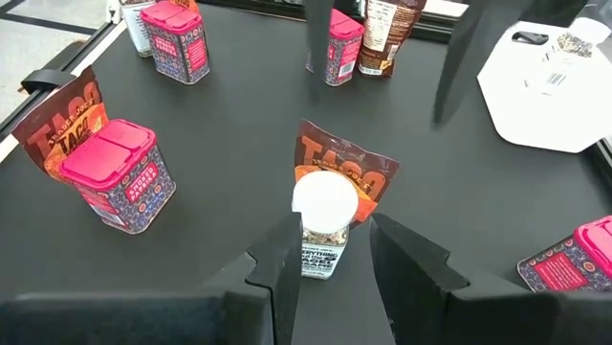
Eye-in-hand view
Leaving out the nearer of the jar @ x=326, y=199 and the taco seasoning sachet @ x=392, y=14 to the camera, is the taco seasoning sachet @ x=392, y=14 the one left? yes
Should the photographer's focus distance for the jar be set farther or nearer compared with that for the taco seasoning sachet @ x=392, y=14? nearer
